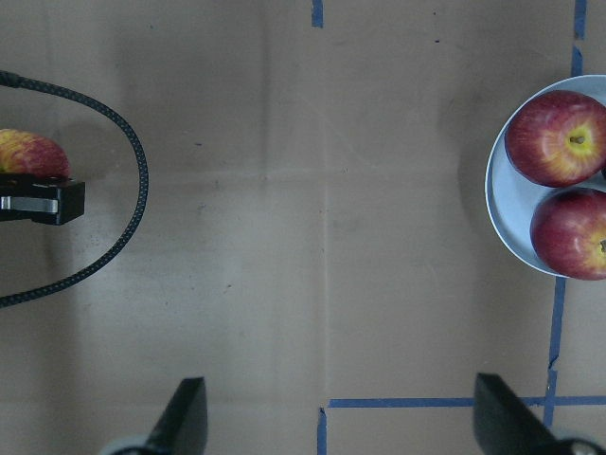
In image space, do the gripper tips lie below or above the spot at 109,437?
above

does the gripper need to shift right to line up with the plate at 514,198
yes

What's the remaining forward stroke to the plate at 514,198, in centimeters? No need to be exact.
25 cm

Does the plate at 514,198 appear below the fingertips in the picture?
no

